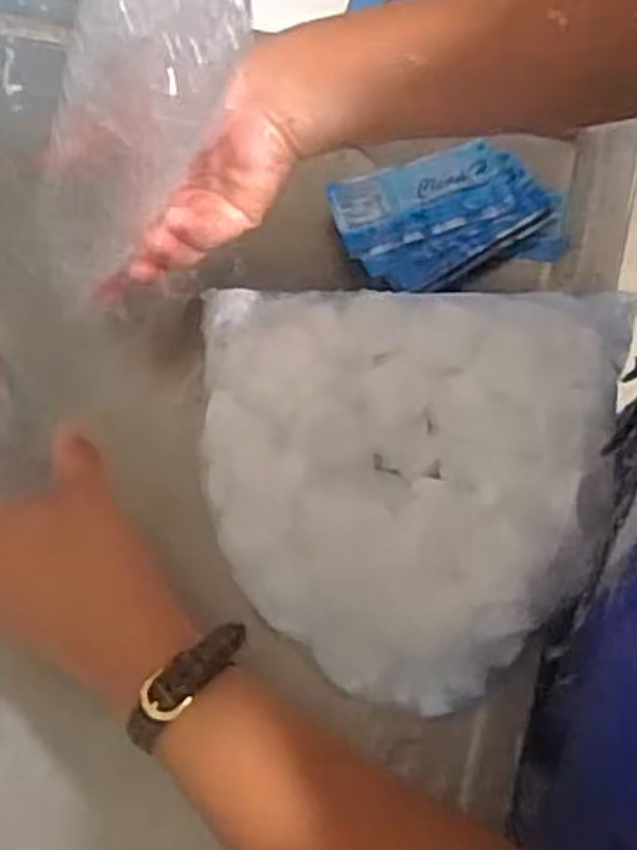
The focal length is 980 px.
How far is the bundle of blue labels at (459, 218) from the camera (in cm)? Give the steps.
Edges: (346, 261), (556, 193)
Actual span ≈ 12.5 cm
Span in pixels = √((556 - 346)² + (261 - 193)²) = 221 px
Depth = focal length · actual span / span in pixels = 980 · 12.5 / 221 = 55.4 cm
